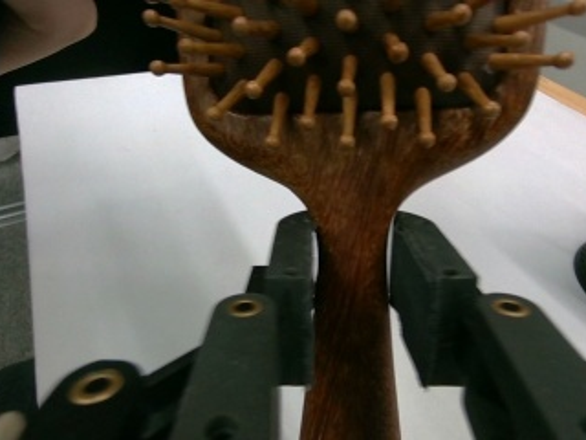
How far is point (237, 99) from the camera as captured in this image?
8.1cm

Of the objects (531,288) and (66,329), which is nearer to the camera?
(66,329)

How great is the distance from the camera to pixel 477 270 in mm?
240

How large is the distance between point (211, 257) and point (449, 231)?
15.7 centimetres

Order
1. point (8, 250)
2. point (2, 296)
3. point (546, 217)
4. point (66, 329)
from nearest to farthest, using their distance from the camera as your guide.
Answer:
point (66, 329) < point (546, 217) < point (2, 296) < point (8, 250)

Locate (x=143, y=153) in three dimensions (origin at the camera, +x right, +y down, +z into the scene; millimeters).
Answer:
(-115, -52, 315)

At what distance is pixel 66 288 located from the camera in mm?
223

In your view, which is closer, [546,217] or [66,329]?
[66,329]

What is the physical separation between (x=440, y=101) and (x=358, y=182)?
0.92 inches

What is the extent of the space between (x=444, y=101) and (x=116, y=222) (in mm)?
230

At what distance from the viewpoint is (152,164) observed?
1.000 feet

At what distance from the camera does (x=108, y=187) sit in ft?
0.927

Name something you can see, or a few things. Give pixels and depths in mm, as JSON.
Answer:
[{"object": "handle", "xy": [352, 349], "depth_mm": 83}]

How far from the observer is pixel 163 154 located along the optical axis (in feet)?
1.032

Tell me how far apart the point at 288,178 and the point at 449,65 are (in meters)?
0.040

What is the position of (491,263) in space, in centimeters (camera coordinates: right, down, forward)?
(12.6, 2.7, 24.4)

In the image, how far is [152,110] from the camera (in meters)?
0.363

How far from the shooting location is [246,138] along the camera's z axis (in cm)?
8.3
